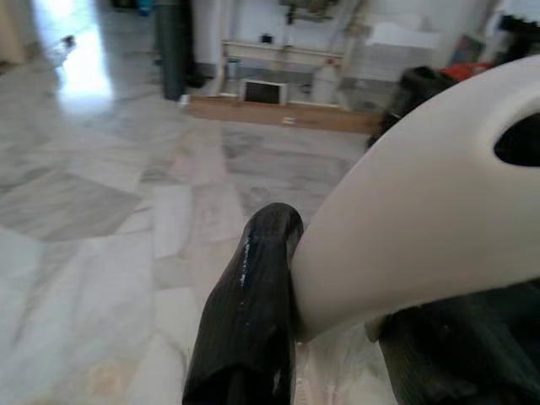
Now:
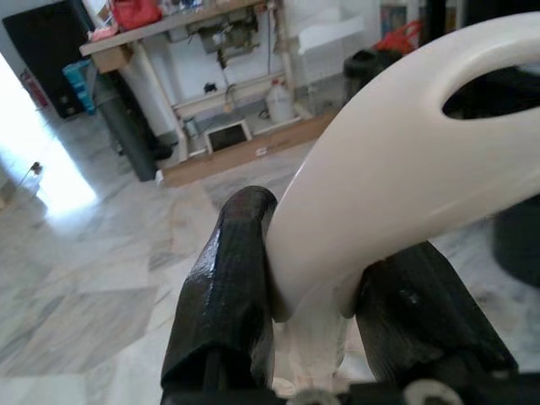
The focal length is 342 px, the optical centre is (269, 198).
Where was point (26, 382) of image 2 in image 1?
out of view
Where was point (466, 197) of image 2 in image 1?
moved
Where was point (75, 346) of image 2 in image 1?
[45, 216]
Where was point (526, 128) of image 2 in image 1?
out of view
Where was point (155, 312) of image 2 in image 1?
[131, 219]
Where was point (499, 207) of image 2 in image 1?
moved
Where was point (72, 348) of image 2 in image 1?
[42, 217]
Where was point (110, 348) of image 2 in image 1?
[77, 233]
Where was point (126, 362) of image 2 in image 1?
[87, 250]
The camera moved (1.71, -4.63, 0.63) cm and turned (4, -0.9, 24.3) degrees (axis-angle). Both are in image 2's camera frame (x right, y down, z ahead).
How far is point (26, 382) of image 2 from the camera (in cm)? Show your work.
In image 1: out of view, so can't triangulate
Depth ≈ 99.2 cm
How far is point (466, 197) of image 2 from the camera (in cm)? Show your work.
In image 1: it moved, so can't triangulate
Depth ≈ 7.9 cm
